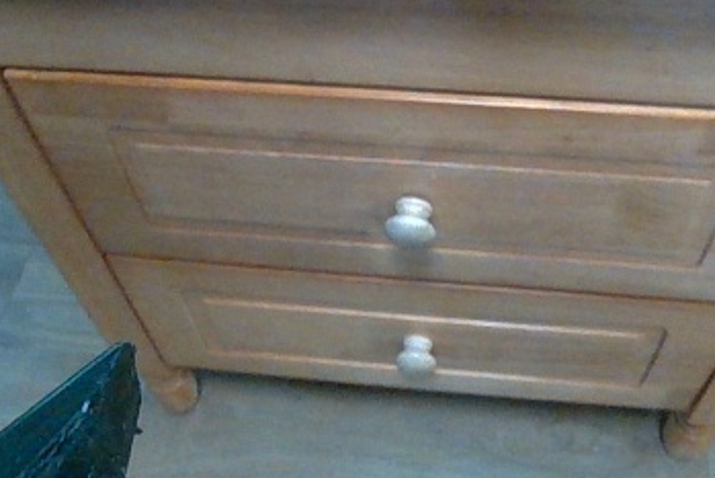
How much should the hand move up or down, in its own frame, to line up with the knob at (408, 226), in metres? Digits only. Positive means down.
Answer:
0.140
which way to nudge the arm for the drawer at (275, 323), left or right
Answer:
left
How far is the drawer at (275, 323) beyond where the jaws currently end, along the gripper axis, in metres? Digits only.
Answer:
0.324
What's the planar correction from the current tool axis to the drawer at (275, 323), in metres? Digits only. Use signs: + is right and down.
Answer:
[-0.081, 0.265]
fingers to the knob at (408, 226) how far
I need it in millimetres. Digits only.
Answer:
282
